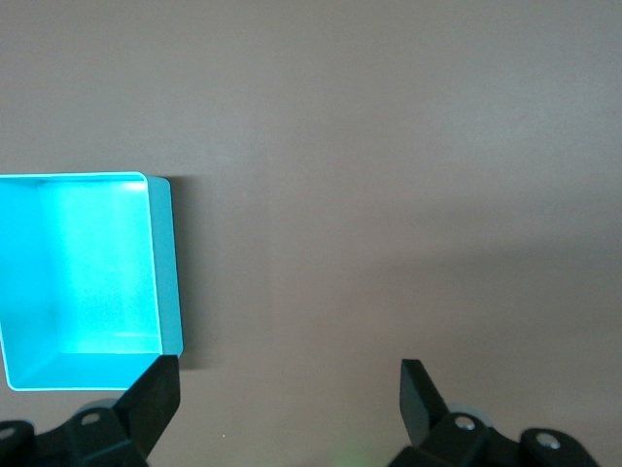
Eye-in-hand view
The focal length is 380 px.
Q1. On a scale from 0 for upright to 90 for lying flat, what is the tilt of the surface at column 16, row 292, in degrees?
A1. 4 degrees

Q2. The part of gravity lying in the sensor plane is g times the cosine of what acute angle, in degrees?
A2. 82 degrees

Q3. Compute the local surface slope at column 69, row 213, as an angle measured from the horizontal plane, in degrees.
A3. 0 degrees

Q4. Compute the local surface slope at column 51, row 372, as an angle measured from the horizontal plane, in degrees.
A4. 86 degrees

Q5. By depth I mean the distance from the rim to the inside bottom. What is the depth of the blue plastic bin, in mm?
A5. 89 mm

